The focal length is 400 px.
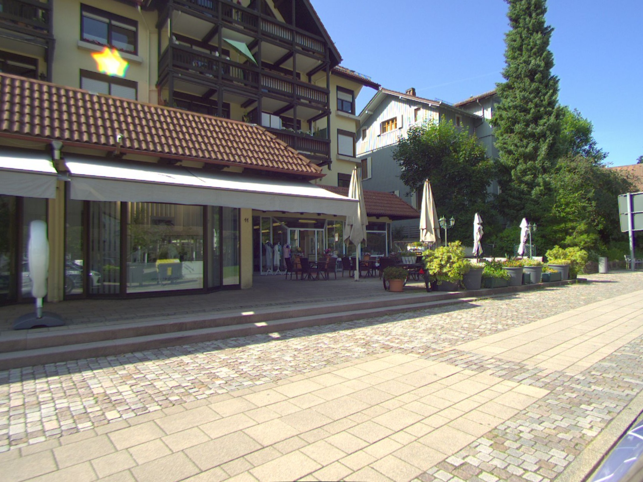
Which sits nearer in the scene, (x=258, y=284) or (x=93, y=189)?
(x=93, y=189)

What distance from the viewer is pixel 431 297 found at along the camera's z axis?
33.2ft

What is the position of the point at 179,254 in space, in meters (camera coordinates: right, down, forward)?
(-3.51, 0.32, 9.83)

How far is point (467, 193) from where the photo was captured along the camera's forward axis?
2517 cm

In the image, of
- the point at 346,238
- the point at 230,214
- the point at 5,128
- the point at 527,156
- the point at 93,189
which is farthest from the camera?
the point at 527,156

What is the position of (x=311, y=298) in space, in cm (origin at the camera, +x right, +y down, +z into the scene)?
(-24, 129, 933)

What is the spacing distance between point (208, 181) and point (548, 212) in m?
19.9

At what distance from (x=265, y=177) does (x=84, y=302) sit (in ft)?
16.0

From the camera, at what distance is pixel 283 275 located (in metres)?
18.2

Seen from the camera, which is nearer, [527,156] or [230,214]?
[230,214]

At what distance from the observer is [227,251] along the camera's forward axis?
11.1m

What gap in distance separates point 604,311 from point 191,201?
889 centimetres

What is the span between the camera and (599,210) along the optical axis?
28000mm

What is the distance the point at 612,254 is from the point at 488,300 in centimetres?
1906

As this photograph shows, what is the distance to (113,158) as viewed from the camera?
8.23m

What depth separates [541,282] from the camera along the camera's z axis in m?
13.7

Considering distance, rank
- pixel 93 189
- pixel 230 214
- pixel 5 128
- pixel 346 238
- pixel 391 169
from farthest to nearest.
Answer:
pixel 391 169
pixel 346 238
pixel 230 214
pixel 5 128
pixel 93 189

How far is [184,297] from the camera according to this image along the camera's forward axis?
9.22 m

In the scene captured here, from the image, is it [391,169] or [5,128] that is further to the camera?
[391,169]

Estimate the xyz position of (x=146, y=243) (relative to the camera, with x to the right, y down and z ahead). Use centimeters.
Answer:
(-433, 5, 989)

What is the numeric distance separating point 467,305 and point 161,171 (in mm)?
7586

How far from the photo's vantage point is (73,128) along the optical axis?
7.65m

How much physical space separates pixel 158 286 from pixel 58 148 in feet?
11.6
